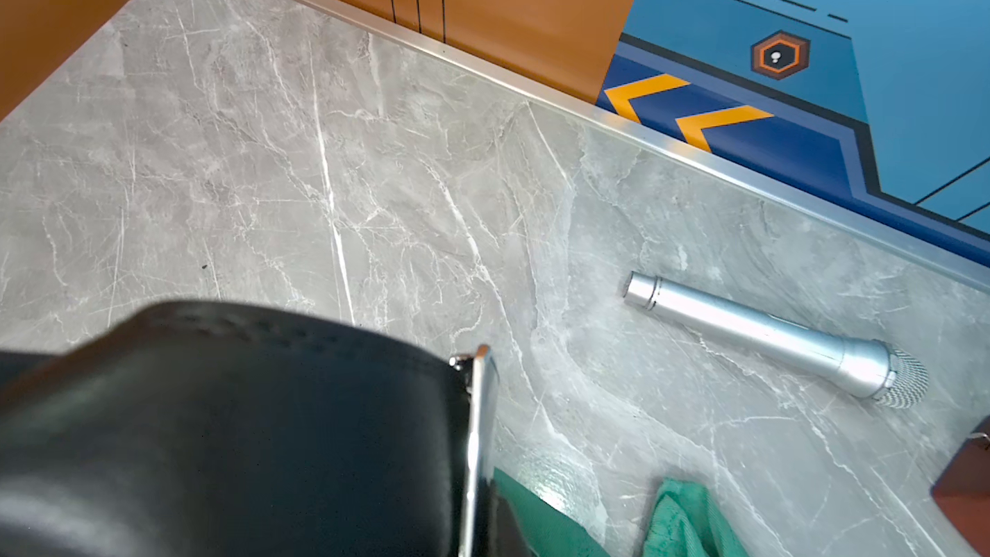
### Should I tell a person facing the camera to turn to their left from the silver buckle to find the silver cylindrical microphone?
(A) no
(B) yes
B

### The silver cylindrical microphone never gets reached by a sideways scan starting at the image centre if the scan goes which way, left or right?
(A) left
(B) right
A

